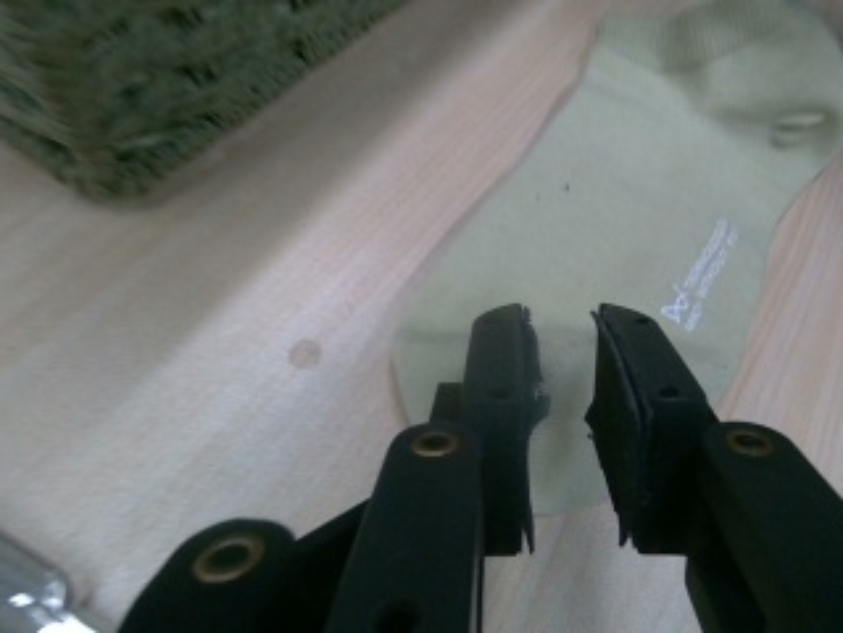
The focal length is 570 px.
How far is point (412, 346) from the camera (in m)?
0.127
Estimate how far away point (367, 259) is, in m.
0.132
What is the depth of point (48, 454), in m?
0.097
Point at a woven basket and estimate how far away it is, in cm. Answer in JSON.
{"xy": [109, 83], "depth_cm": 9.6}
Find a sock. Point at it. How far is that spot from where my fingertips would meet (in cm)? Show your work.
Where the fingertips would meet: at (555, 354), depth ≈ 11.4 cm
Sock: at (696, 127), depth ≈ 19.3 cm
Forward = object depth - fingertip depth = 19.3 - 11.4 = 7.9 cm
Right of the fingertips ≈ 5.5 cm
Down from the fingertips ≈ -7.1 cm
Distance = √(forward² + right² + down²) = √(7.9² + 5.5² + (-7.1)²) = 12.0 cm
